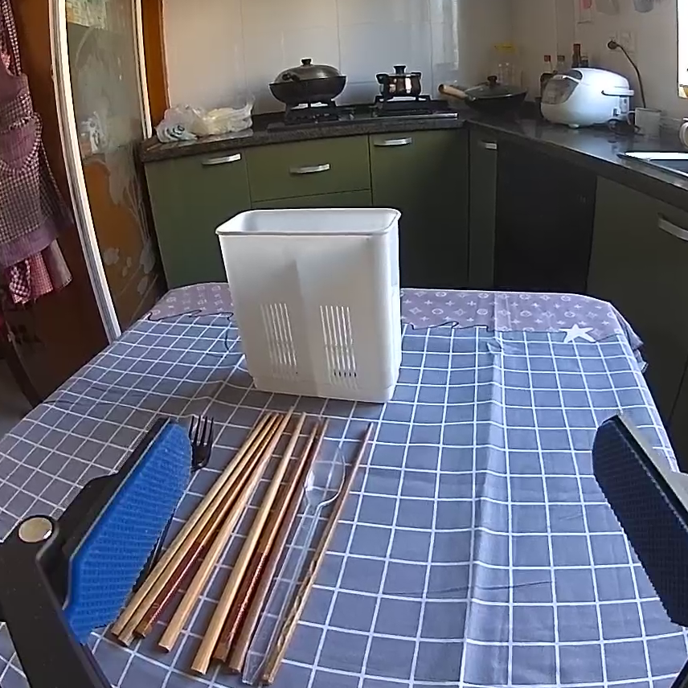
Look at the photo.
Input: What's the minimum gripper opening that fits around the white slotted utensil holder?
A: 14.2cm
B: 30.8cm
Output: A
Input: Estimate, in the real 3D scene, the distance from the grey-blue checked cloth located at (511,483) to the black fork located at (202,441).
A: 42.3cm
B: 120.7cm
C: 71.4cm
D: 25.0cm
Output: D
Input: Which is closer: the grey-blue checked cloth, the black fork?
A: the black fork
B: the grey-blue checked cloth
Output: B
